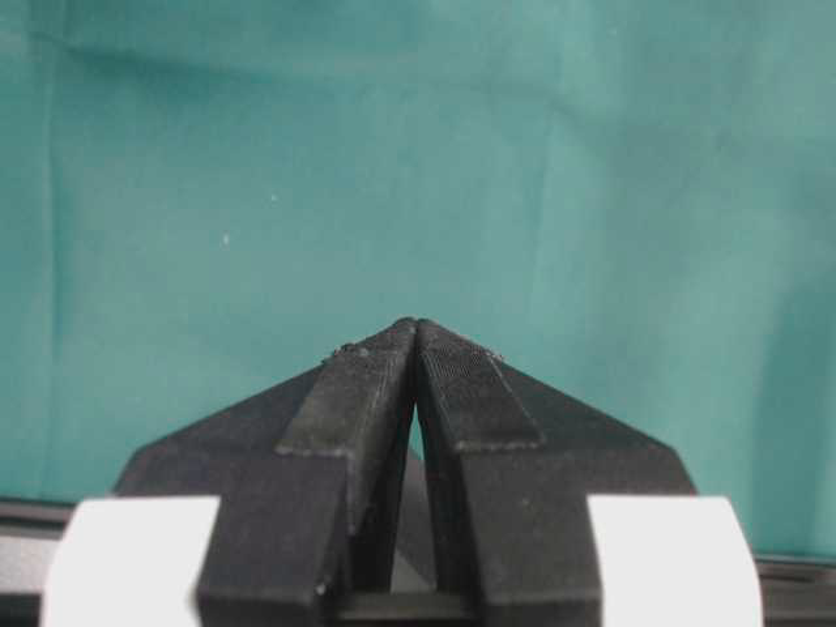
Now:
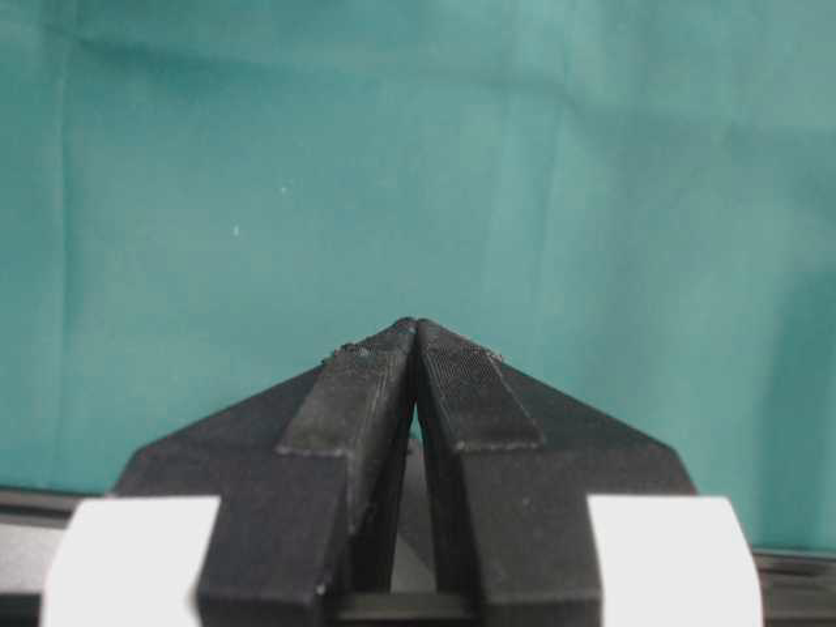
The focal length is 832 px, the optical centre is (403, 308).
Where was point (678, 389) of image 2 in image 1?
[673, 395]
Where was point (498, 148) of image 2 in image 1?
[490, 153]
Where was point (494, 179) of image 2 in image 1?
[486, 185]
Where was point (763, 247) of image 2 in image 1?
[757, 251]
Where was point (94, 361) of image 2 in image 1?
[84, 370]
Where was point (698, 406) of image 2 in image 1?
[693, 412]
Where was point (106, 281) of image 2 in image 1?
[96, 290]
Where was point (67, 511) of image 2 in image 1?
[58, 521]
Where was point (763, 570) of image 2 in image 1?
[762, 574]
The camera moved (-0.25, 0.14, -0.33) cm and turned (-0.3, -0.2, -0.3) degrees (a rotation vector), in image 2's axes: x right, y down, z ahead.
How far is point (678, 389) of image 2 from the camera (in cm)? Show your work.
In image 1: (673, 395)
Lens distortion: small
Corrected for the turn = (673, 395) rotated by (0.3, 0.2, 0.3) degrees = (676, 392)
Shift in y = 392 - 389 = 3 px, too small to triangulate
Depth ~ 45.9 cm
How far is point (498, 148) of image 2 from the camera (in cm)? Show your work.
In image 1: (490, 153)
Lens distortion: small
Corrected for the turn = (490, 153) rotated by (0.3, 0.2, 0.3) degrees = (494, 149)
Shift in x = 494 - 498 = -4 px, too small to triangulate
Depth ~ 42.8 cm
